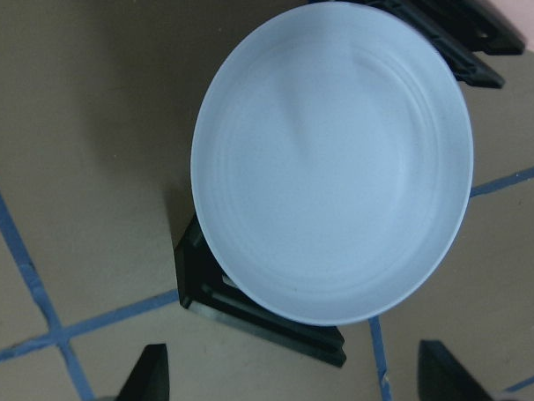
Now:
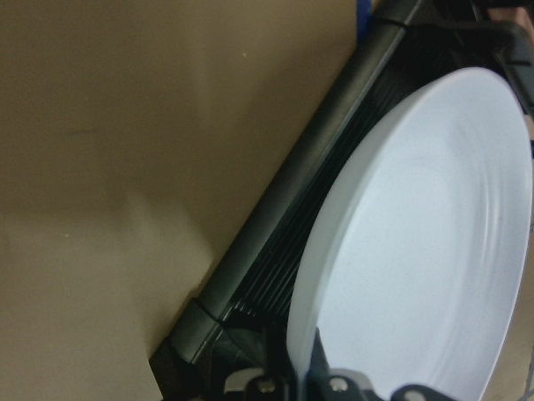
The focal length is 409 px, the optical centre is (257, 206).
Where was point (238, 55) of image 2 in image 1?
[214, 42]
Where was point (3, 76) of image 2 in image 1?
[60, 69]
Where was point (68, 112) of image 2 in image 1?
[99, 89]
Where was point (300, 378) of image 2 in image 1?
on the gripper
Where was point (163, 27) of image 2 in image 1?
[157, 28]
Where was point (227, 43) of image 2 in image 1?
[205, 34]
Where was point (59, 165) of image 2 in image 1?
[96, 124]
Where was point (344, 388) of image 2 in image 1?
on the gripper
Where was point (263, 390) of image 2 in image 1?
on the gripper
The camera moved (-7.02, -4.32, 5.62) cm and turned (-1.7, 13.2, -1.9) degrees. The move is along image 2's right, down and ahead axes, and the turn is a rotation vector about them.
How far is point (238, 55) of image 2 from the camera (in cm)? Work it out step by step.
Same point in image 1: (214, 42)
Lens distortion: small
Corrected for the turn = (214, 42) rotated by (1.7, -13.2, 1.9) degrees = (120, 16)
Disparity in x = 120 - 238 = -118 px
Pixels from centre = 120 - 257 = -137 px
Depth = (focal length · move right - pixels from centre · move ahead) / disparity = (409 · (-7.02) - (-137) · 5.62) / (-118) = (-2871.18 - (-769.94)) / (-118) = -2101.24 / (-118) = 17.8 cm
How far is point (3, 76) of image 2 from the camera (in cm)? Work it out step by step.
Same point in image 1: (60, 69)
Lens distortion: small
Corrected for the turn = (60, 69) rotated by (1.7, -13.2, 1.9) degrees = (-71, 23)
Disparity in x = -71 - 3 = -74 px
Pixels from centre = -71 - 257 = -328 px
Depth = (focal length · move right - pixels from centre · move ahead) / disparity = (409 · (-7.02) - (-328) · 5.62) / (-74) = (-2871.18 - (-1843.36)) / (-74) = -1027.82 / (-74) = 13.9 cm
